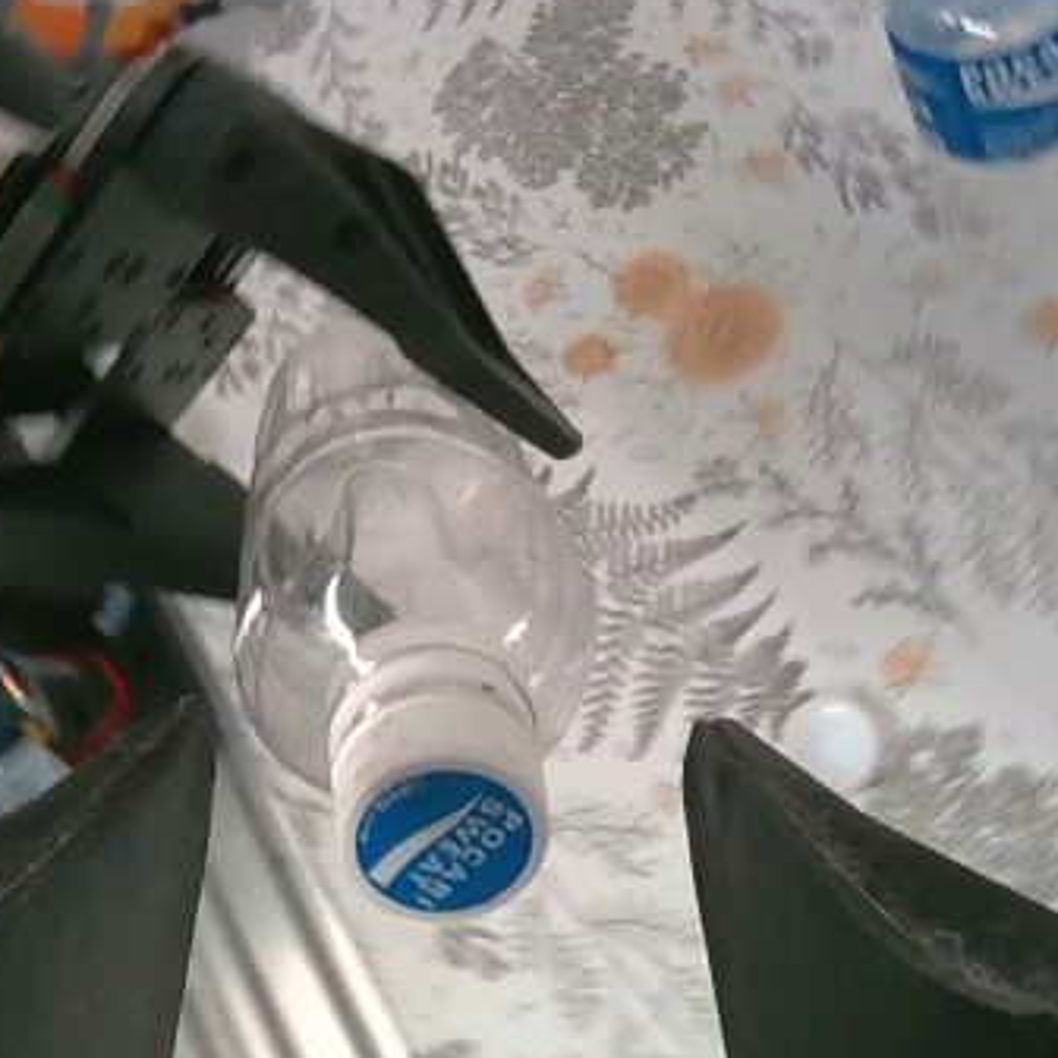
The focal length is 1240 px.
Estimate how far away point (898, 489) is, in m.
0.432
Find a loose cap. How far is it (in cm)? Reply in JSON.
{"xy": [826, 744], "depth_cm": 41.0}
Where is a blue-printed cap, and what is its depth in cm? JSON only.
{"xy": [445, 842], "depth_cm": 16.8}
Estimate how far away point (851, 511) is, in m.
0.437
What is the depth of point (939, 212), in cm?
46.2
